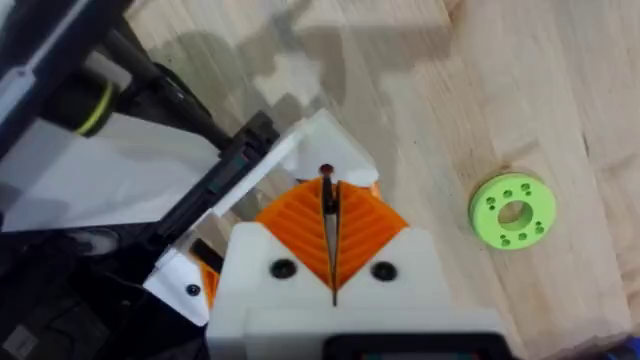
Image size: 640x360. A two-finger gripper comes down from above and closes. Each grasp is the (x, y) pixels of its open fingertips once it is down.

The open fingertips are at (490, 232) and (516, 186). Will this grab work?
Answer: No

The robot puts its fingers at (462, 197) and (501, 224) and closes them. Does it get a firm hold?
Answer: No

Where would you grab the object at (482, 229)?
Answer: [[507, 210], [537, 162]]

